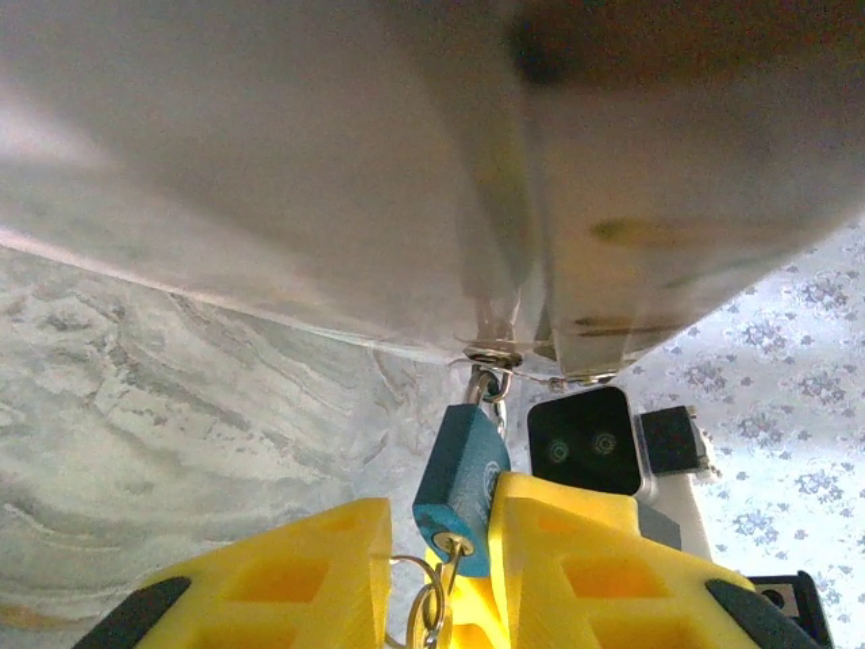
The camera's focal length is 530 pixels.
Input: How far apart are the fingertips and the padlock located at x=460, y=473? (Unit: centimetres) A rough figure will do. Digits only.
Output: 1
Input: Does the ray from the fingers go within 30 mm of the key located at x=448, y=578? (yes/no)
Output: yes
